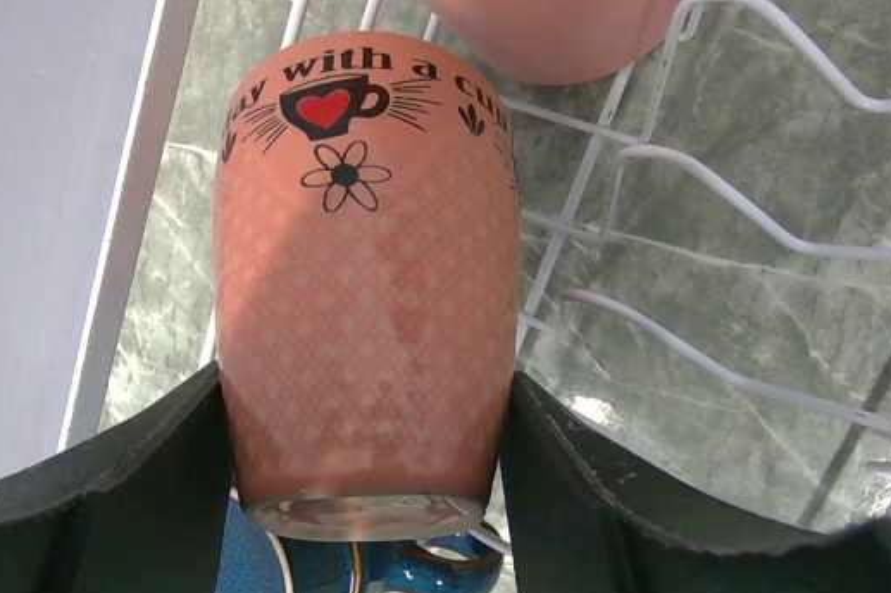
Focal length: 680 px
Teleop here, how wide is the pink patterned ceramic cup so I can set the jaws, in millimeters?
57 millimetres, roughly.
Longest side of the pink patterned ceramic cup — how long, in millimeters?
My estimate is 99 millimetres.
